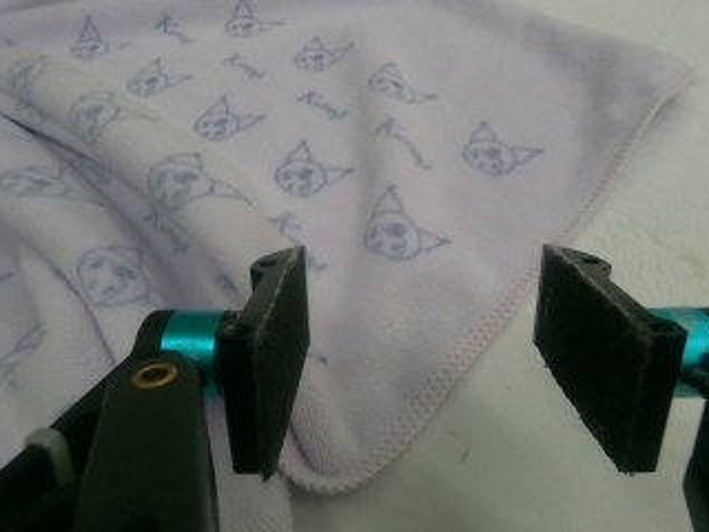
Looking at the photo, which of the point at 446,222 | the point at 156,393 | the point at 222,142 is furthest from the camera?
the point at 222,142

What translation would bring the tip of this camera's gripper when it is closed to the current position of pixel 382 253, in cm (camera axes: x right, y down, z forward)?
(-0.4, -1.0, 4.4)

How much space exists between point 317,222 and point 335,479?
0.274ft

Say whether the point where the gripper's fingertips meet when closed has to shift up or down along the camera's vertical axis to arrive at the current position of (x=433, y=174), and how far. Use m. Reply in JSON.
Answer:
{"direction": "up", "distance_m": 0.040}

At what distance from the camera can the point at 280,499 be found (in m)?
0.098

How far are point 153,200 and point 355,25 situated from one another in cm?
13.5

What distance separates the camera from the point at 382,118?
0.191 meters

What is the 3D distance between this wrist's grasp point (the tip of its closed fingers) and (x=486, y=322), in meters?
0.034

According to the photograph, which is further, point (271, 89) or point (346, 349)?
point (271, 89)

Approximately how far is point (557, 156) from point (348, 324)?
4.14 inches

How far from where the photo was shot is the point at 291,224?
0.168m

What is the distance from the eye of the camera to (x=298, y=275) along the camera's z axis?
10.2 centimetres

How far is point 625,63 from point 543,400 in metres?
0.148

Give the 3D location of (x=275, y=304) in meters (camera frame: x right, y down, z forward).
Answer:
(-0.013, 0.007, 0.082)

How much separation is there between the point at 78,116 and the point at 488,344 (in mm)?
164

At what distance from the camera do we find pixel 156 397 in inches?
2.52

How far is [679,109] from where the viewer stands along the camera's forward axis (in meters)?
0.194

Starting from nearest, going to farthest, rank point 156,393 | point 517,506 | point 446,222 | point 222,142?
1. point 156,393
2. point 517,506
3. point 446,222
4. point 222,142

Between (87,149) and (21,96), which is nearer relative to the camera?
(87,149)

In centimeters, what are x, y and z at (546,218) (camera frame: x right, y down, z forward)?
(6.6, -1.6, 16.3)

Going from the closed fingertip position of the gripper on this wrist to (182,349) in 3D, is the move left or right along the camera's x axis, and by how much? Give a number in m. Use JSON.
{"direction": "left", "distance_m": 0.041}

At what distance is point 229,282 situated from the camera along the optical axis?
0.426ft

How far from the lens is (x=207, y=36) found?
0.747 ft

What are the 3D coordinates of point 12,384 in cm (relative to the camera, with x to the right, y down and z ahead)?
(-8.9, 3.1, 12.8)

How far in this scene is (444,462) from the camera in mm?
124

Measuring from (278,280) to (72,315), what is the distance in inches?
3.37

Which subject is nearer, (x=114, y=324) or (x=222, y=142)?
(x=114, y=324)
